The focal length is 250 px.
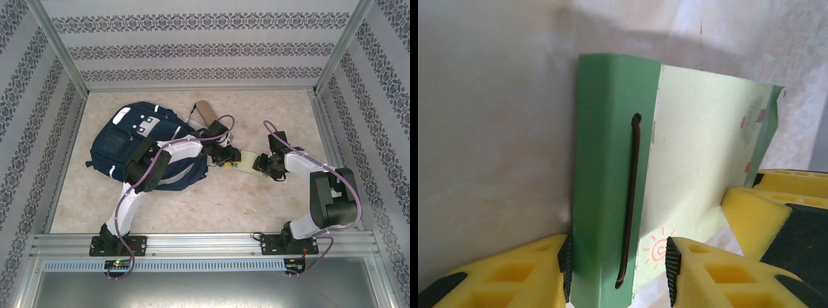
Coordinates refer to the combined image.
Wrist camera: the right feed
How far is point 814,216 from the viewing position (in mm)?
104

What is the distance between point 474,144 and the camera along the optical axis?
0.206 feet

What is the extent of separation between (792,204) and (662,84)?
0.086m

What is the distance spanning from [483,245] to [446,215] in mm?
14

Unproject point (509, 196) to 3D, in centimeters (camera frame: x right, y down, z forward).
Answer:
(-3.2, 1.2, 7.3)

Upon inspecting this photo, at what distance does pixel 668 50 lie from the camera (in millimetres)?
101

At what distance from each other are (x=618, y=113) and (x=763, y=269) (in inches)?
2.24

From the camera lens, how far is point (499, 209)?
0.072 meters

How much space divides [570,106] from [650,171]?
0.035 m

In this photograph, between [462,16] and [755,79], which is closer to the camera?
[462,16]

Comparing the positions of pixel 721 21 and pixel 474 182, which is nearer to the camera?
pixel 474 182

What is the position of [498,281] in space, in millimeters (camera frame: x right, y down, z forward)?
(-31, 32, 64)

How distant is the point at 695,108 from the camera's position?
0.317ft

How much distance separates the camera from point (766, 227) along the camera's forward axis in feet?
0.388

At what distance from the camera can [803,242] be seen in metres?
0.107

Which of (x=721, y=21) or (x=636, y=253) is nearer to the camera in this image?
(x=636, y=253)

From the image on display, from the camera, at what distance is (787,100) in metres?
0.227

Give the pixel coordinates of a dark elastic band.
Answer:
(633, 193)
